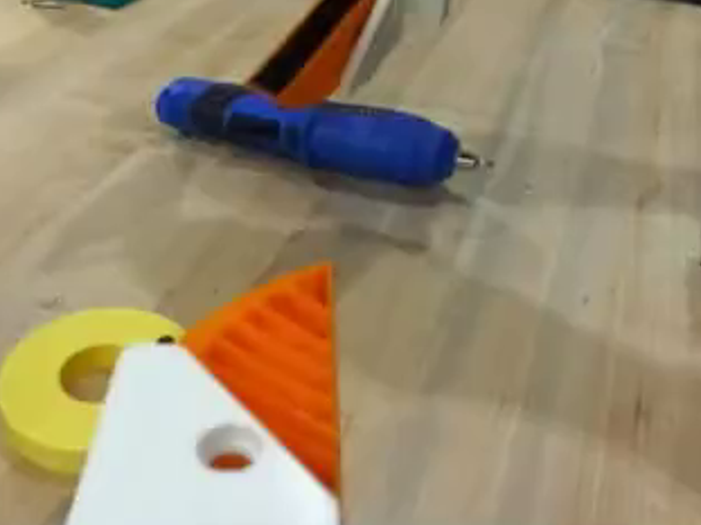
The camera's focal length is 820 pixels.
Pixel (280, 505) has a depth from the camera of 121 millimeters.
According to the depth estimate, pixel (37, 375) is 363 millimeters from the camera.
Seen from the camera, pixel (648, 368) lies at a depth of 423 millimeters.
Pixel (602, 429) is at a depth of 386 millimeters.
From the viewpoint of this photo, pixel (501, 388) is 402 millimeters away.
